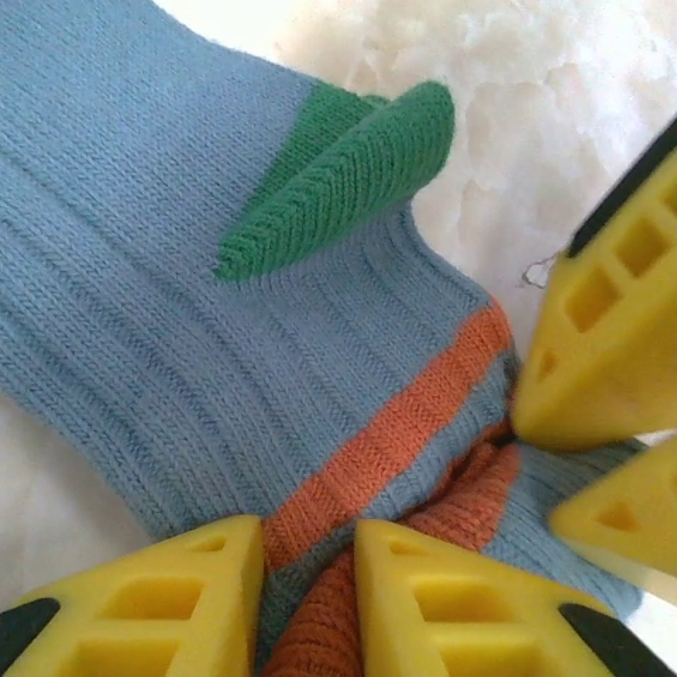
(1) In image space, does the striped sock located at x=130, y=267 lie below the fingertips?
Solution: No.
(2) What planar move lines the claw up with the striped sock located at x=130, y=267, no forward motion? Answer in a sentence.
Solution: Aligning the claw with the striped sock located at x=130, y=267 in the gripper's own frame takes 3.0 cm to the left and 4.2 cm up.
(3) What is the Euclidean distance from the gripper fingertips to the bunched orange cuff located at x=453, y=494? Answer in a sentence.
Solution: The bunched orange cuff located at x=453, y=494 sits 2.8 cm from the gripper's fingertips.
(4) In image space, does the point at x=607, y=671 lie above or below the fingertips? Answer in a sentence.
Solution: In the photo, the point at x=607, y=671 is below the fingertips.
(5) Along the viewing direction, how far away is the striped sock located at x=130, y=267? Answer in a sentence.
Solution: Measured from the camera, the striped sock located at x=130, y=267 is 9.3 cm away.
